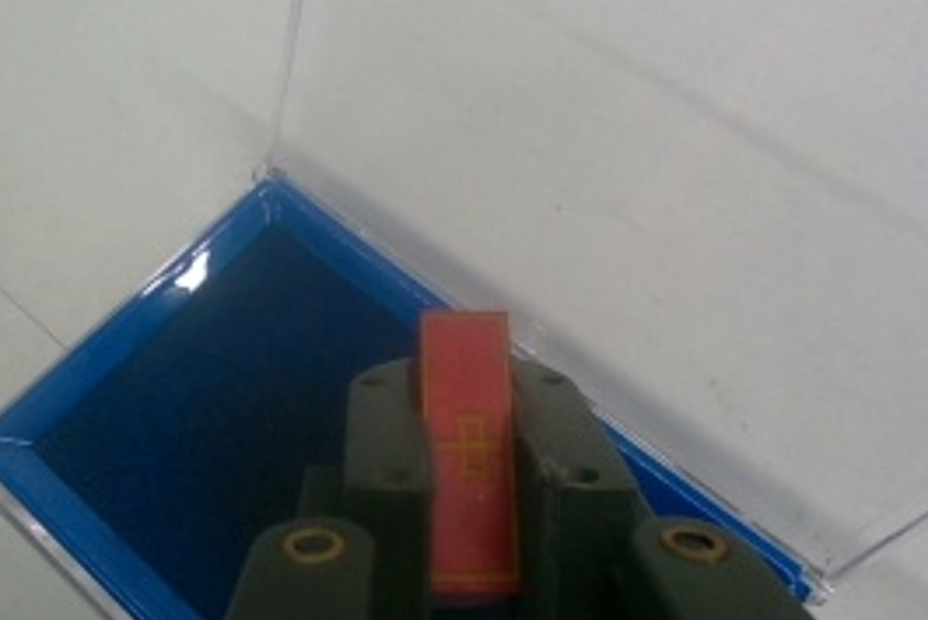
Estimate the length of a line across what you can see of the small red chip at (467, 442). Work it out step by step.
True span: about 3.5 cm
Edge pixels: (463, 312), (474, 599)
Apparent span = sqrt((474 - 463)^2 + (599 - 312)^2) = 287 px
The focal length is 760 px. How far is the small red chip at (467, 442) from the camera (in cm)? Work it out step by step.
Depth = focal length * true span / apparent span = 760 * 3.5 / 287 = 9.3 cm
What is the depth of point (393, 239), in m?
0.178
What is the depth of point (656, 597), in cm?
6.4
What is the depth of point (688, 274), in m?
0.175
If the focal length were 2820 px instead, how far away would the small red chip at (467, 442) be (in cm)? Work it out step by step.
Depth = focal length * true span / apparent span = 2820 * 3.5 / 287 = 34.4 cm
